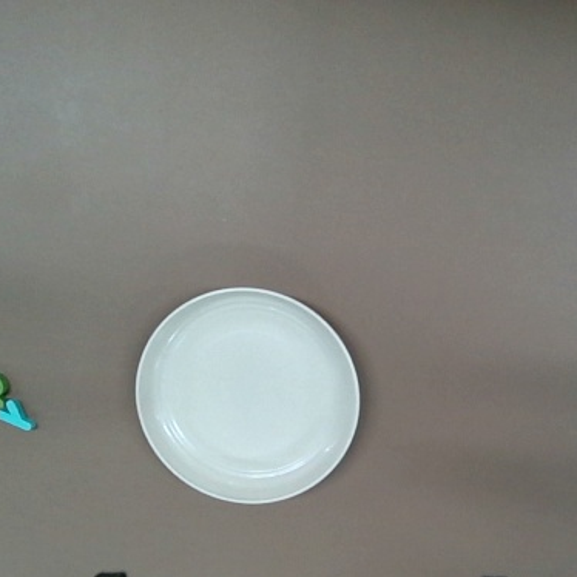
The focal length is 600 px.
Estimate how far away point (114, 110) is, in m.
0.496
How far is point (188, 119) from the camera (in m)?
0.496
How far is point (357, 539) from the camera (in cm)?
58.1
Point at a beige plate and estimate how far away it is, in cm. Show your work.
Location: (249, 395)
Edges: (136, 395), (360, 395)
Size in the image = 360 - 136 = 224 px
Actual size ≈ 20.0 cm
Distance from the camera = focal length × actual size / size in the image = 600 × 20.0 / 224 = 53.6 cm
